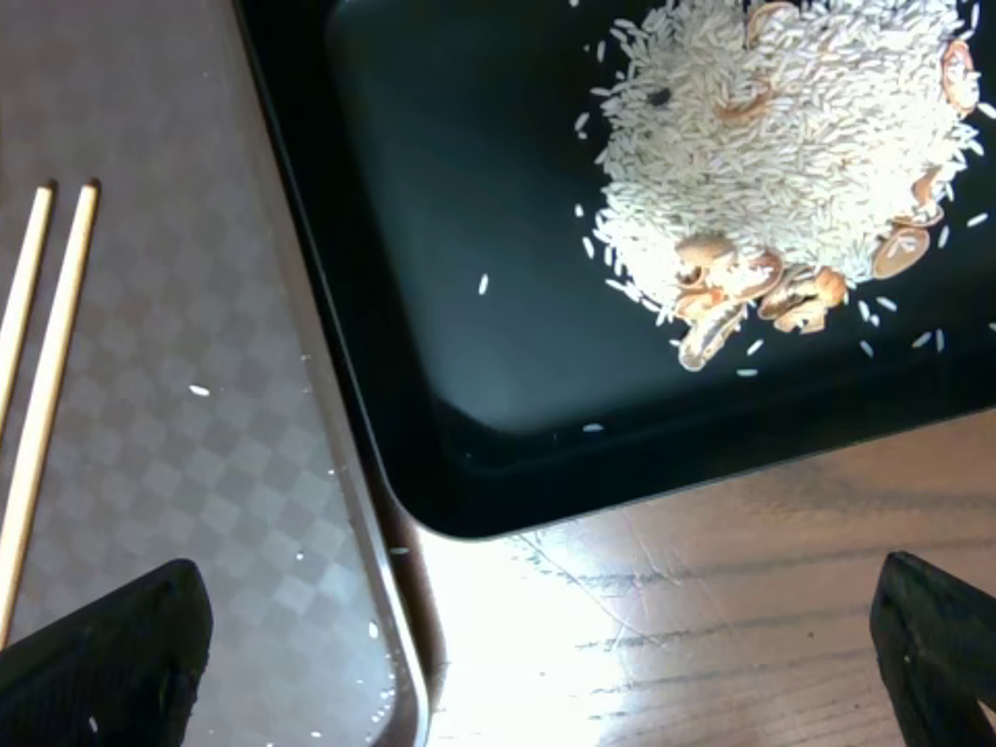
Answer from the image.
- the black tray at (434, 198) left/right of gripper: Left
- Gripper-view vertical move to the black tray: Up
- depth to the black tray: 22.6 centimetres
